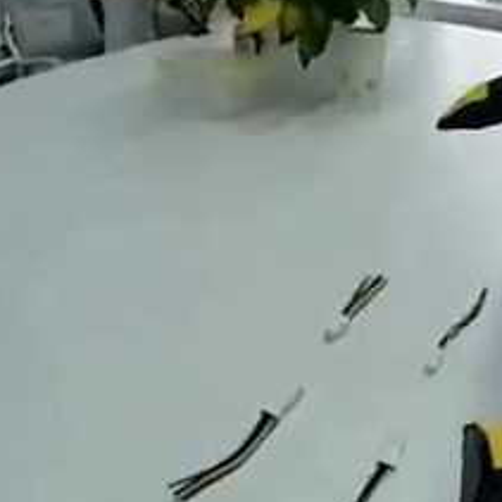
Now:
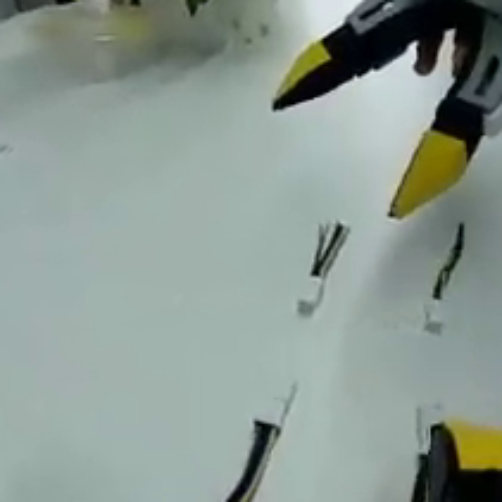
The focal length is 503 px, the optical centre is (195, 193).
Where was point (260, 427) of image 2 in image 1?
[264, 415]
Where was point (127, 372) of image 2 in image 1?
[181, 362]
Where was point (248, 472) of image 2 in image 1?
[244, 445]
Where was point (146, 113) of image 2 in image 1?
[249, 156]
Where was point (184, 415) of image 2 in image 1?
[213, 399]
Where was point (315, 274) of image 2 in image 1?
[345, 312]
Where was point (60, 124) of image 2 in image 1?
[174, 158]
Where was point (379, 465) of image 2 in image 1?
[345, 463]
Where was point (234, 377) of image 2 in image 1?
[258, 379]
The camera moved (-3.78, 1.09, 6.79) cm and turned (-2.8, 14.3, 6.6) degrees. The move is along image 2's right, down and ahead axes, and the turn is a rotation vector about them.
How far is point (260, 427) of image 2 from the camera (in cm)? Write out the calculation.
Same point in image 1: (264, 415)
Lens distortion: too large to triangulate
Depth ≈ 17.7 cm
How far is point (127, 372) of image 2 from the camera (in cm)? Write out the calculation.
Same point in image 1: (181, 362)
Lens distortion: too large to triangulate
Depth ≈ 21.0 cm
